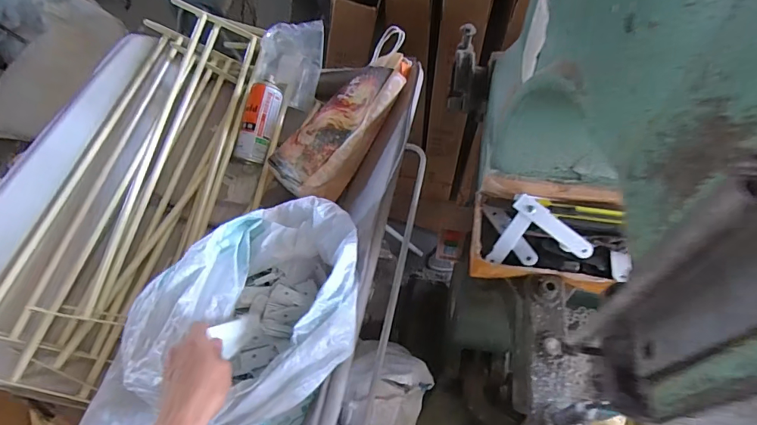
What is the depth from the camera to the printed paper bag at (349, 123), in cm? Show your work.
Edges: (411, 61), (290, 192)
Real size parallel to the image plane: about 33.3 cm
Size in the image = sqrt((411 - 290)^2 + (192 - 61)^2) = 178 px
Focal length: about 430 px
Distance = focal length * real size / size in the image = 430 * 33.3 / 178 = 80.4 cm
